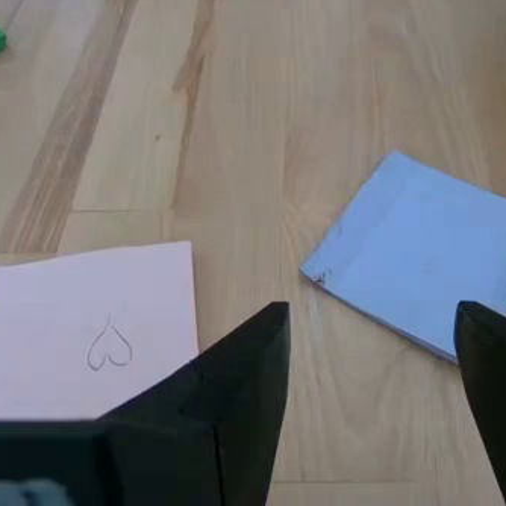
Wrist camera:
- Should someone who says the pink notepad near (88, 340) appears left of the gripper in the wrist camera view be corrected?
= no
- After rotating the image a quarter turn to the right, would the pink notepad near (88, 340) sit below or above the blue notepad near (429, 249)?
= above
